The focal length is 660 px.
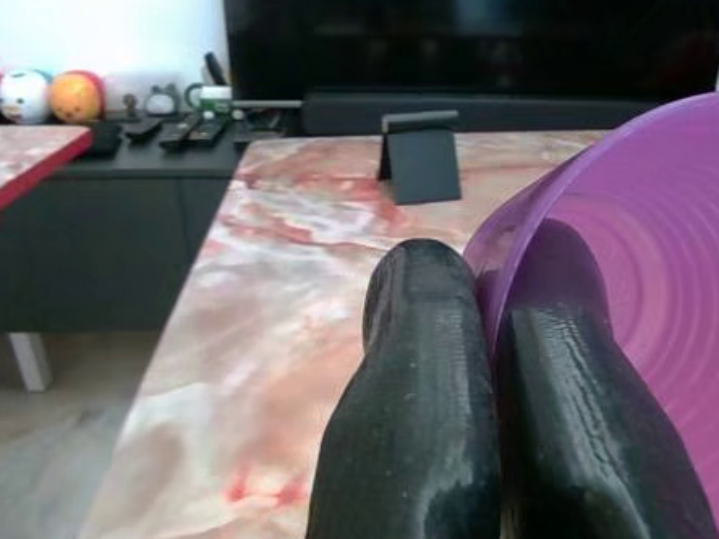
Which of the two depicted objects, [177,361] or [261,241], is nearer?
[177,361]

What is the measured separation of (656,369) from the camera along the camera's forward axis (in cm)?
14.5

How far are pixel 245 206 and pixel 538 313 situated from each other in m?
0.564

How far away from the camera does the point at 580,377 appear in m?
0.063

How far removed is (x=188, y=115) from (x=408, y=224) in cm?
104.7

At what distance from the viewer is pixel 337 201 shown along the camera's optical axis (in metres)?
0.622

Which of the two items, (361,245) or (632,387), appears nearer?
(632,387)

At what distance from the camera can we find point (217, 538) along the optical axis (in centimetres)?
28.2

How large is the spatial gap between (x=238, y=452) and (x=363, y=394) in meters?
0.277

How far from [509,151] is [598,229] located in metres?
0.633

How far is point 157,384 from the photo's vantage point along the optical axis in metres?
0.379

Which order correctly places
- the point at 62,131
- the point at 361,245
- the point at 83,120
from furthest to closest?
1. the point at 83,120
2. the point at 62,131
3. the point at 361,245

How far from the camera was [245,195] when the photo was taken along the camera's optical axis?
25.40 inches

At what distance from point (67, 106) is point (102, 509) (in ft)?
4.421

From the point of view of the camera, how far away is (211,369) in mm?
389

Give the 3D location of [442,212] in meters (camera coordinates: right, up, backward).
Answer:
(0.075, 0.051, -0.583)

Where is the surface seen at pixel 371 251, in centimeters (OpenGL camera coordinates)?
(1.0, 1.5, -51.9)

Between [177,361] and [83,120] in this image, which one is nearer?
[177,361]

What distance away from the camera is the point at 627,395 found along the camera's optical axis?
62 mm

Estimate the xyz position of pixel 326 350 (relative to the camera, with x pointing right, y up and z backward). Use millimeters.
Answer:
(-19, -48, -401)

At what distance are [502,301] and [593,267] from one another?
0.062 ft

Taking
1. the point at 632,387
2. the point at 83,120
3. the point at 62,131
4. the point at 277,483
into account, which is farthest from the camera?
the point at 83,120

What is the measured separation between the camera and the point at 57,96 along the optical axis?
4.782 ft
